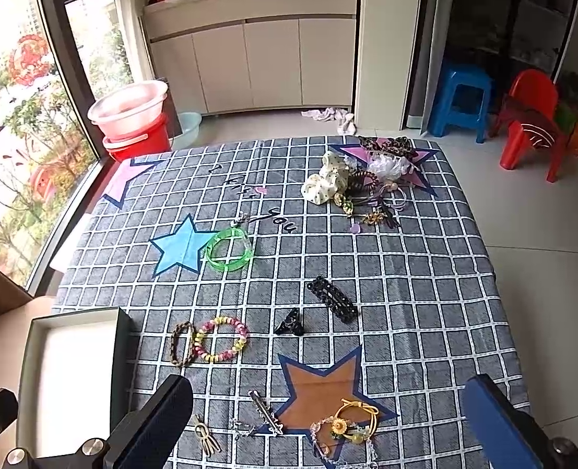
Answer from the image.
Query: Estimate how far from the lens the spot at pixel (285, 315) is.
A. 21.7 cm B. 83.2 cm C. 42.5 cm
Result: C
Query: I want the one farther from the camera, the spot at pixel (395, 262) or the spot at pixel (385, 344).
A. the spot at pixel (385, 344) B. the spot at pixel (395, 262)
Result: B
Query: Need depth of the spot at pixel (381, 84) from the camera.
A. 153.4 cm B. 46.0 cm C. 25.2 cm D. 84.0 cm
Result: A
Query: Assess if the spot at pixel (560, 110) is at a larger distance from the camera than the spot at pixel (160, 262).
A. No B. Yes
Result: B
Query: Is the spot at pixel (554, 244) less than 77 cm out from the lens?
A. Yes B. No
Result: B
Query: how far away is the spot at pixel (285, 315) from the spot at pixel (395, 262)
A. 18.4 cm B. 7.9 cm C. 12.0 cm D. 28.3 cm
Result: A
